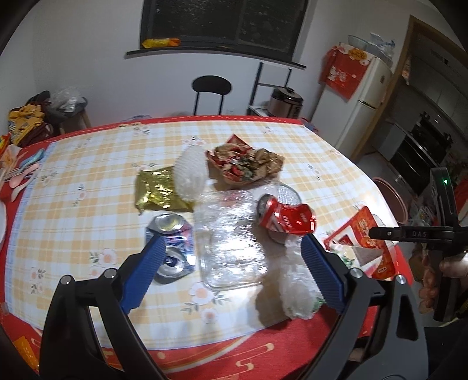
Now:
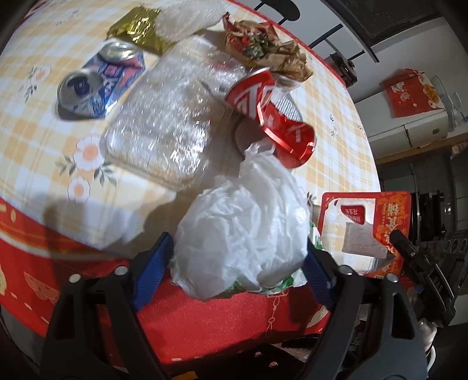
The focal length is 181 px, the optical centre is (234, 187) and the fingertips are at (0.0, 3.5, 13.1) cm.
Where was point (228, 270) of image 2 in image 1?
[311, 292]
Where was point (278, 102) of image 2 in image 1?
[278, 195]
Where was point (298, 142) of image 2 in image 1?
[306, 222]
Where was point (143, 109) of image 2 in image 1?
[214, 253]
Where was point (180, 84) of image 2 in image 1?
[222, 226]
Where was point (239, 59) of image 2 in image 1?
[240, 184]
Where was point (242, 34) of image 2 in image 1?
[229, 165]
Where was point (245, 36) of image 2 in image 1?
[232, 165]
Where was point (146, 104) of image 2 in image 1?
[213, 249]
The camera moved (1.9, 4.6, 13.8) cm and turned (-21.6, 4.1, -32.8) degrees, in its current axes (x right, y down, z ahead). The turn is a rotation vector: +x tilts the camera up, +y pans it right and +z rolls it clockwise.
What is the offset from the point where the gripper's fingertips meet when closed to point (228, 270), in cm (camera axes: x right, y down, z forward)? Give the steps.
Match in image 1: (311, 292)
Lens distortion: too large to triangulate
Depth by eye ~ 8.1 cm
Right of the camera ~ -0.3 cm
Down from the camera ~ 4.0 cm
From the fingertips = (right, down, depth) - fingertips = (-0.3, 4.0, 8.1) - (0.0, 3.5, 13.1) = (-0.3, 0.5, -5.0) cm
If I closed now, would that point be between the fingertips? maybe
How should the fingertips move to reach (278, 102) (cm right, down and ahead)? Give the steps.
Match in image 1: (278, 195)
Lens distortion: too large to triangulate
Depth by eye ~ 23.8 cm
Right of the camera ~ 6.6 cm
Down from the camera ~ -12.5 cm
From the fingertips = (right, down, depth) - fingertips = (6.6, -12.5, 23.8) - (0.0, 3.5, 13.1) = (6.6, -16.0, 10.7) cm
If I closed now, would that point be between the fingertips? no
